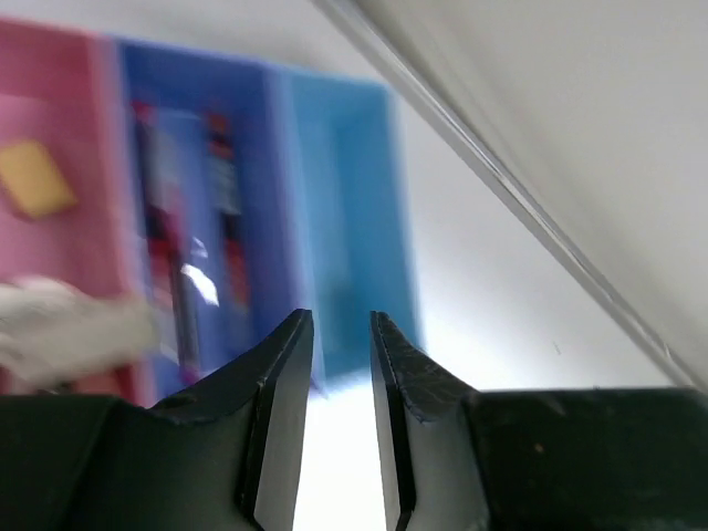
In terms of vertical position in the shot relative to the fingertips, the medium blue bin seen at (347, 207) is further up.
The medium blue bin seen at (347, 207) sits 11.9 inches from the camera.
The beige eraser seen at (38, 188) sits 7.9 inches from the camera.
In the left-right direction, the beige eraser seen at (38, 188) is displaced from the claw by 5.7 inches left.
